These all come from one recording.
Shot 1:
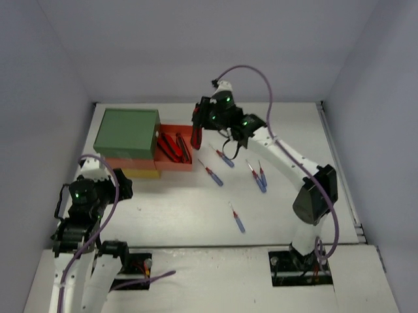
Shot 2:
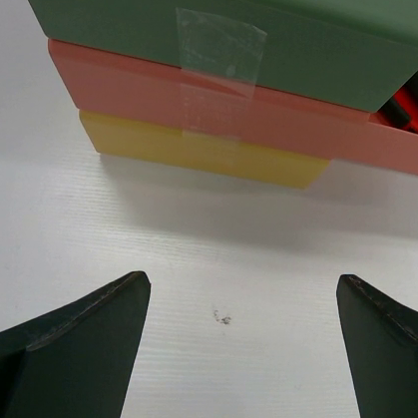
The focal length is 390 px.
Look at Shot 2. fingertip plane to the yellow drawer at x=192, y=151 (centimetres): 18.0
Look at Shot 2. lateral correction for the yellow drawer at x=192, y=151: left
